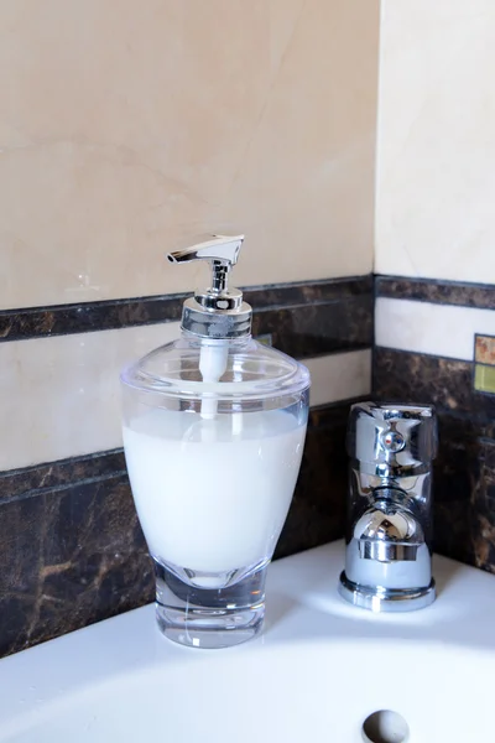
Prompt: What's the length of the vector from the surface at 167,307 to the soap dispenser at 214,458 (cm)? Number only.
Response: 10.8

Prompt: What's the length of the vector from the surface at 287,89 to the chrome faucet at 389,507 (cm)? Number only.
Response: 22.8

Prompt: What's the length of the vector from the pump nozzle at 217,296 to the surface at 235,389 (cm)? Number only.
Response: 4.4

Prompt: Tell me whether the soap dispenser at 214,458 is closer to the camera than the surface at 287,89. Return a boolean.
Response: True

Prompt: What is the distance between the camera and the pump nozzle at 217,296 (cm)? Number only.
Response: 63.0

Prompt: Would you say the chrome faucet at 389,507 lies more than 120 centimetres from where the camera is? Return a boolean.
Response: False

